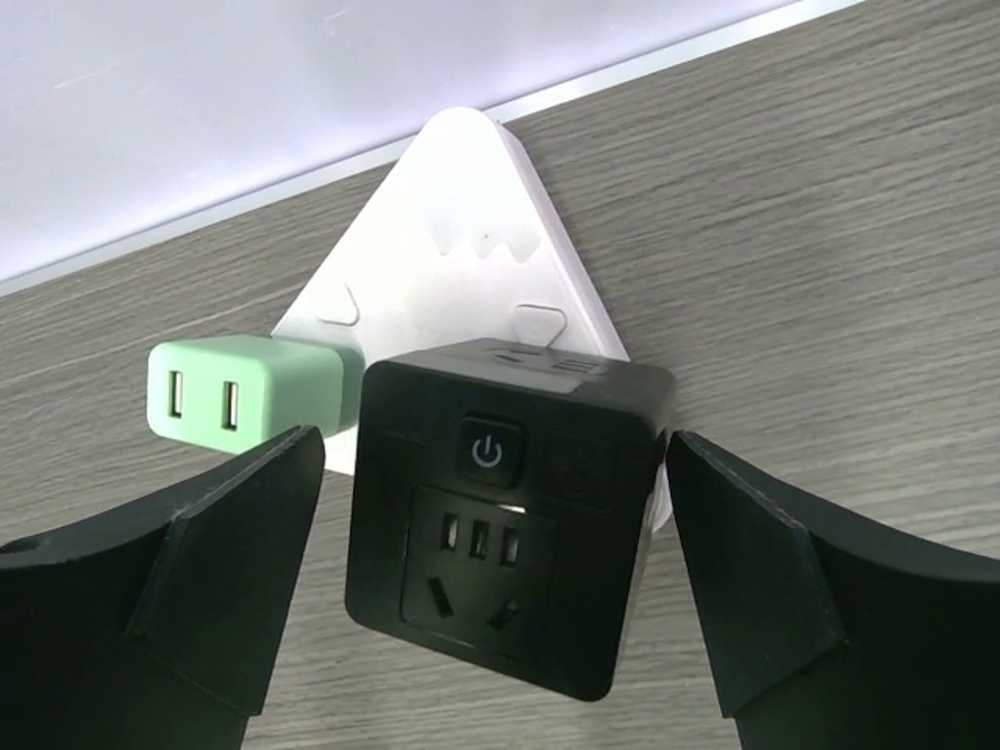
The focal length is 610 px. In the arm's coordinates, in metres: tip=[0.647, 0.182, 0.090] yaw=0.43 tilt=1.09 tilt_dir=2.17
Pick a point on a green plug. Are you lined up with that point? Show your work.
Green plug: pixel (227, 394)
Spot straight below the gripper: (490, 448)
Error right in the picture ≈ -0.062 m
Error up in the picture ≈ 0.013 m
Picture right, in the arm's axes = (cos(yaw), sin(yaw)) = (cos(0.43), sin(0.43)) = (0.909, 0.417)
Picture up, in the arm's axes = (-sin(yaw), cos(yaw)) = (-0.417, 0.909)
Move = error right · picture right + error up · picture up = -0.062 · (0.909, 0.417) + 0.013 · (-0.417, 0.909) = (-0.062, -0.014) m
Target = tip + move = (0.647, 0.182) + (-0.062, -0.014) = (0.585, 0.168) m
Distance to move = √((-0.062)² + (-0.014)²) = 0.064 m
Lined up (within 0.02 m)? 0.064 ≥ 0.02, so no
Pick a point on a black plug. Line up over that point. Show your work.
Black plug: pixel (511, 457)
Spot straight below the gripper: (490, 448)
Error right in the picture ≈ 0.016 m
Error up in the picture ≈ -0.004 m
Picture right, in the arm's axes = (cos(yaw), sin(yaw)) = (cos(0.43), sin(0.43)) = (0.909, 0.417)
Picture up, in the arm's axes = (-sin(yaw), cos(yaw)) = (-0.417, 0.909)
Move = error right · picture right + error up · picture up = 0.016 · (0.909, 0.417) + (-0.004) · (-0.417, 0.909) = (0.016, 0.003) m
Target = tip + move = (0.647, 0.182) + (0.016, 0.003) = (0.663, 0.185) m
Distance to move = √(0.016² + 0.003²) = 0.016 m
Already lined up (within 0.02 m)? 0.016 < 0.02, so yes
